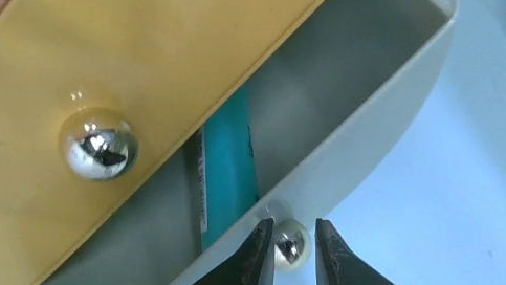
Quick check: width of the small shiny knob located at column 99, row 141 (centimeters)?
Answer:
2.1
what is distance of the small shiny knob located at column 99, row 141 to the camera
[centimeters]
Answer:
11.9
